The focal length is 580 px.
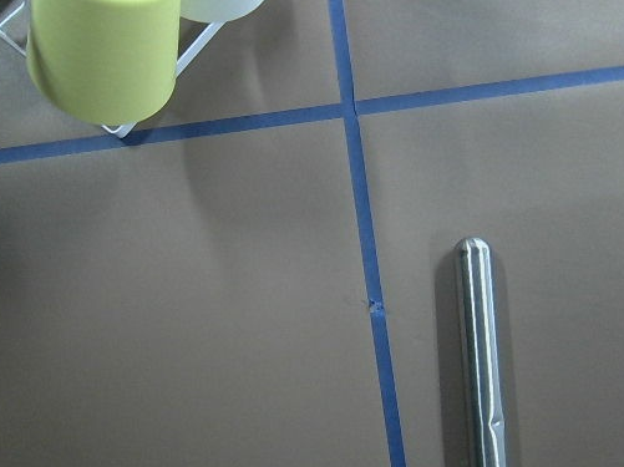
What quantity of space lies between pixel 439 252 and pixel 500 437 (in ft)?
0.409

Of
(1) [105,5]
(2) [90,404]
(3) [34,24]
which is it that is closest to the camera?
(1) [105,5]

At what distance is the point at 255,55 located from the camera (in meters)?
0.395

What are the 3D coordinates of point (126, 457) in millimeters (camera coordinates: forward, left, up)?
(374, 123, -148)

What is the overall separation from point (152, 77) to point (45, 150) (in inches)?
5.70

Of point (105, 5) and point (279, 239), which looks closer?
point (105, 5)

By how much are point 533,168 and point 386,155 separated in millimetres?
99

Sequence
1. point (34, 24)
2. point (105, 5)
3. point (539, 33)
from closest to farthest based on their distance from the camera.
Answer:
point (105, 5) < point (34, 24) < point (539, 33)

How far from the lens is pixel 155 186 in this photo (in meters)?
0.387

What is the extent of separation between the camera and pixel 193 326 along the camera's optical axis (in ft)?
1.251

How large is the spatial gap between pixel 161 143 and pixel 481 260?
22.3cm

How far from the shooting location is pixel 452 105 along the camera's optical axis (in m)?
0.396

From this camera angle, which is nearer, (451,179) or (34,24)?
(34,24)

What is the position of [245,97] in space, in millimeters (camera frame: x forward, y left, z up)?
(393, 44, 91)

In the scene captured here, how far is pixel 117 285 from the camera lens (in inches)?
15.03

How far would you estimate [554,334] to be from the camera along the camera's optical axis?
387 millimetres

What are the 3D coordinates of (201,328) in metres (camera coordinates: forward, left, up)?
(0.381, 0.074, -0.063)

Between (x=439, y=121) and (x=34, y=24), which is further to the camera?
(x=439, y=121)

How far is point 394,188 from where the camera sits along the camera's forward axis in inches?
15.40

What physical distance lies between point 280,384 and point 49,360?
0.506 feet

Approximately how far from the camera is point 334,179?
390 mm

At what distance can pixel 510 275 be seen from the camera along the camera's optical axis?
0.389m

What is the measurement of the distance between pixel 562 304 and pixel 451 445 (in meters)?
0.120
